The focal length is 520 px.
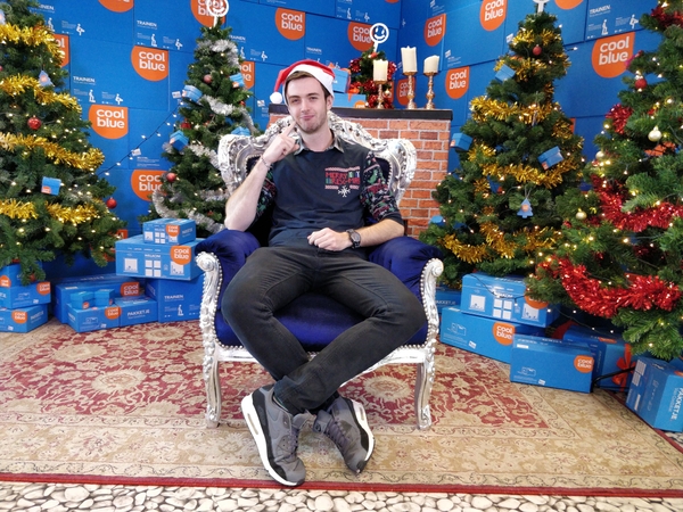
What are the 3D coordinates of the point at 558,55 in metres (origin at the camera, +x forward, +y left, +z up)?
(3.17, -1.32, 1.22)

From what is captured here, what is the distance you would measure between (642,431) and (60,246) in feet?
11.0

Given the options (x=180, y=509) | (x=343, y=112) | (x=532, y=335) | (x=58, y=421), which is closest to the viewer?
(x=180, y=509)

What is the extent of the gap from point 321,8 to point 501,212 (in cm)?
315

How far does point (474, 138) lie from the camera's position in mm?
3367

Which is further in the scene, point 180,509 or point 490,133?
point 490,133

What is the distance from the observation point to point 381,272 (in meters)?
2.01

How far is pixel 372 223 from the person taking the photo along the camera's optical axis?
2414 mm

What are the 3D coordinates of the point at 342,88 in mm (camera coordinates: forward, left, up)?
(3998, -4, 1285)

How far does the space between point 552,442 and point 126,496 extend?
1.57m

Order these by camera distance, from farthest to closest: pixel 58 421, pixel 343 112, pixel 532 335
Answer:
pixel 343 112, pixel 532 335, pixel 58 421

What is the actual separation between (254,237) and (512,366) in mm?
1464

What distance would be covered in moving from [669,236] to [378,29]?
2.93 metres

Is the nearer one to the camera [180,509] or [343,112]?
[180,509]

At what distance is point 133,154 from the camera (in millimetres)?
4551

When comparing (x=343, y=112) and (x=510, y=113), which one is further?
(x=343, y=112)

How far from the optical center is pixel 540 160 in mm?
3143

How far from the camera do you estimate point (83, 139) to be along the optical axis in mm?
3523

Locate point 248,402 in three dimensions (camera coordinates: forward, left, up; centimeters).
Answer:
(185, 33, -52)

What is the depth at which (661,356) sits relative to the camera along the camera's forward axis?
2123 millimetres

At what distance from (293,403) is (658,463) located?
1.38 meters

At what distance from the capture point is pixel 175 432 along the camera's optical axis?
2.04 metres

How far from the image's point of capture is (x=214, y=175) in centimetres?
395
